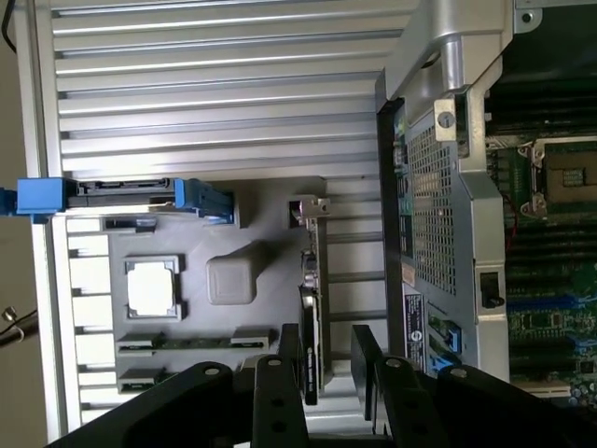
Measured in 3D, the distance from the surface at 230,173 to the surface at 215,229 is 2.3 in.
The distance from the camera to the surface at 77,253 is 14.7 in.
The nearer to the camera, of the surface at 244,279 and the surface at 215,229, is the surface at 244,279.
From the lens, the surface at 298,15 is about 14.1 in away.
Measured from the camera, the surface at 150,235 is 14.2 in away.
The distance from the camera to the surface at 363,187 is 14.3 in.
